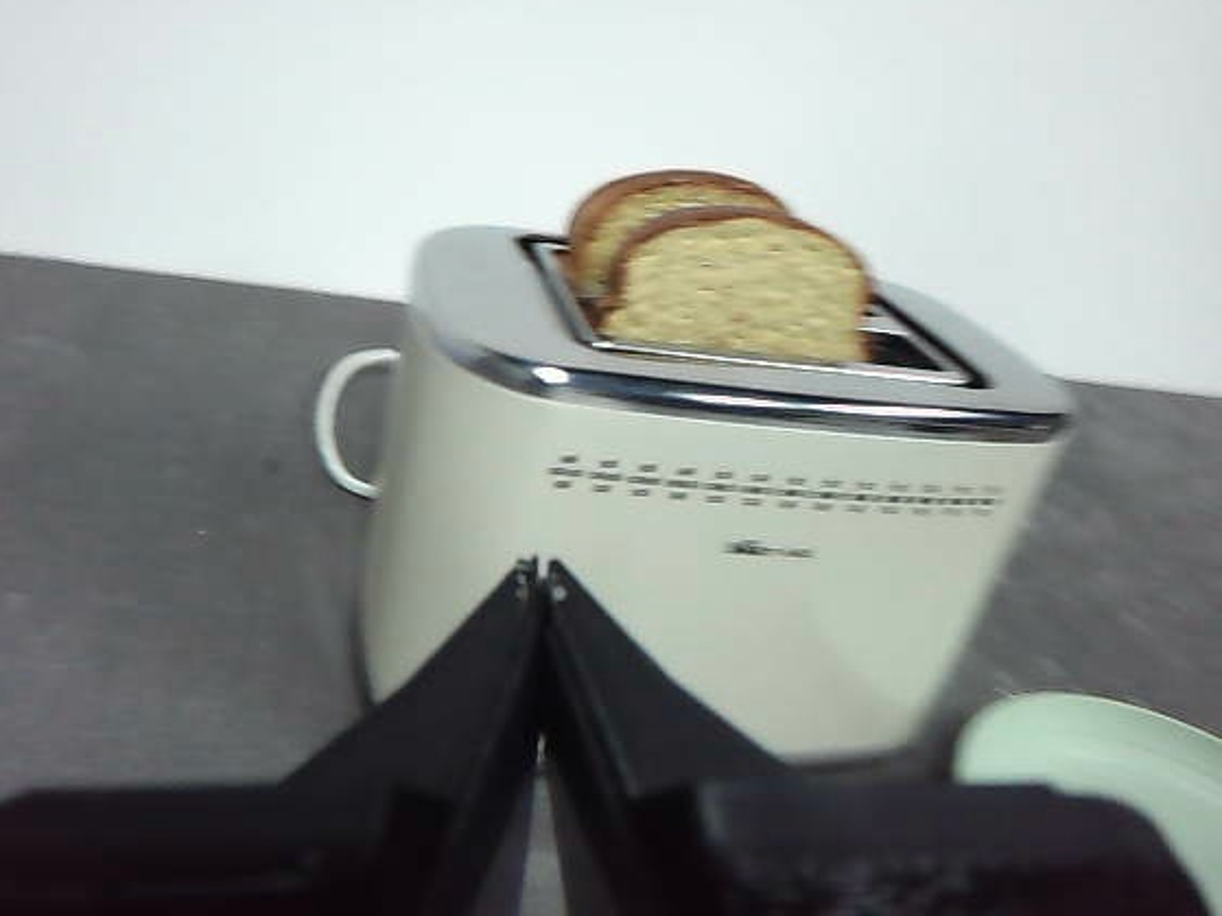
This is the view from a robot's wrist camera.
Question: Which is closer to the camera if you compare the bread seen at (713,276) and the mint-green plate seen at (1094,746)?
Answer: The bread.

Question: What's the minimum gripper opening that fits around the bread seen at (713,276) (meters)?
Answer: Approximately 0.051 m.

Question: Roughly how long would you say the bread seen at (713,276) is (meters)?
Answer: Approximately 0.096 m.

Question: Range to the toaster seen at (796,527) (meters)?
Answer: Approximately 0.342 m.

